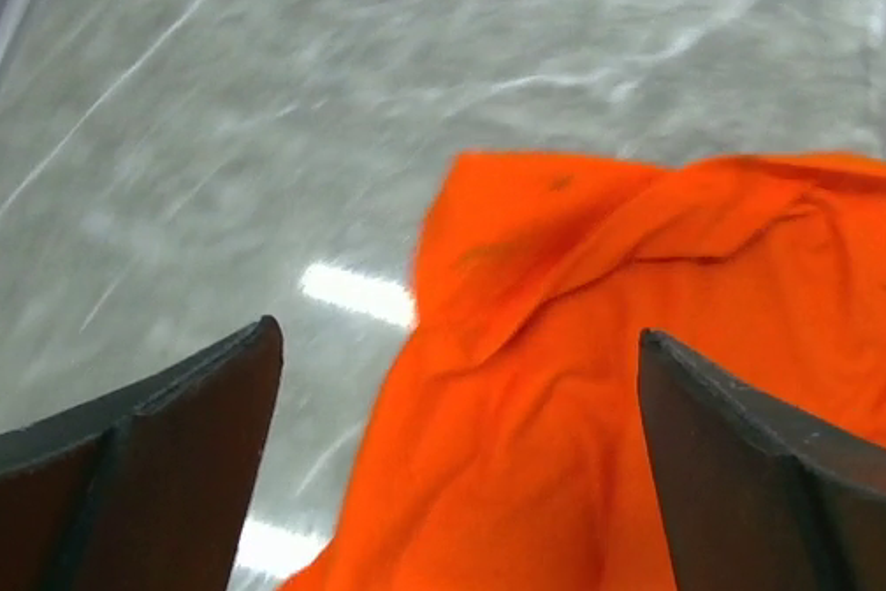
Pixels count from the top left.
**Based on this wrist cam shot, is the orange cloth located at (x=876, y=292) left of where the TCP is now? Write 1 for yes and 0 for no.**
0

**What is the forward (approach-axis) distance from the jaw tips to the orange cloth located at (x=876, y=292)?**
About 12.5 cm

